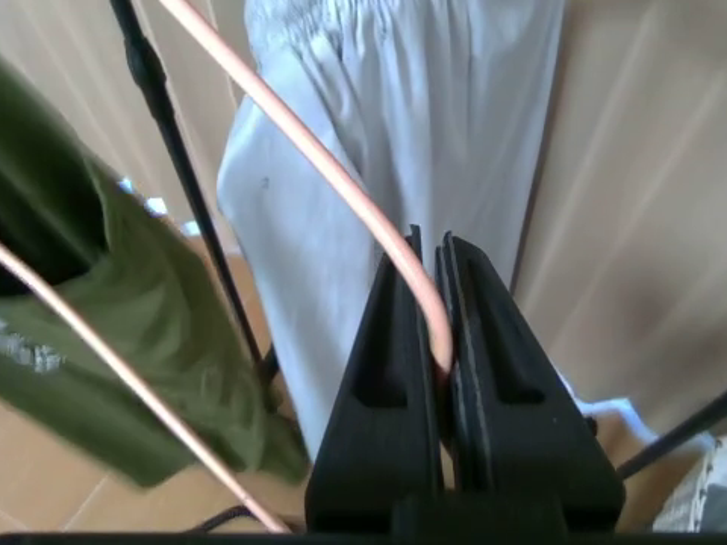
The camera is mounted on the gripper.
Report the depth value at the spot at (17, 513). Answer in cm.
Roughly 106.2 cm.
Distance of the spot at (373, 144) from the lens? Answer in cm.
The spot at (373, 144) sits about 33.0 cm away.
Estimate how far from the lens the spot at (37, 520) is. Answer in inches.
The camera is 41.5 in from the spot at (37, 520).
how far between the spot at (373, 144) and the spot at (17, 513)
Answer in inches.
Roughly 46.9 in in a straight line.
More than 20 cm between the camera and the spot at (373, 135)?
yes
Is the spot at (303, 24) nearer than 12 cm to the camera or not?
no
